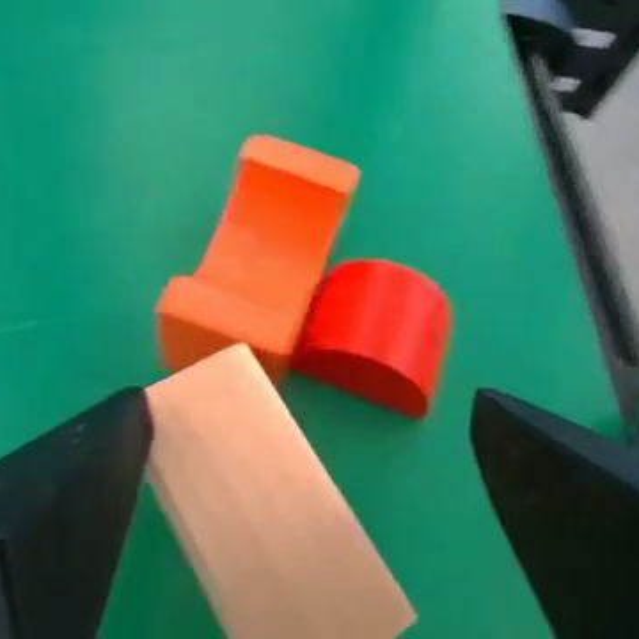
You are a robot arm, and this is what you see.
1. If the wrist camera were aimed at the crimson half-round block near x=378, y=320, which way should it pan to aim at the red arch block near x=228, y=304, left or right?
left
2. From the camera's viewpoint, should the crimson half-round block near x=378, y=320 be moved right or left to close the sideways gap to the red arch block near x=228, y=304?
left
